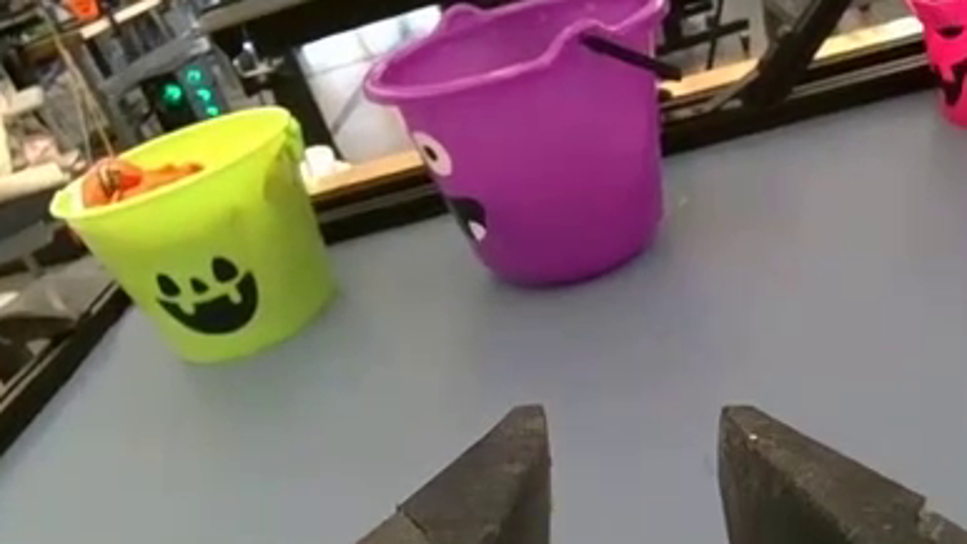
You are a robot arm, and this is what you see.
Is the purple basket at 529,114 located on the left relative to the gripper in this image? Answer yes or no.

yes

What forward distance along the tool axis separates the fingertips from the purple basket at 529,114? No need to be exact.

29cm in the pointing direction.

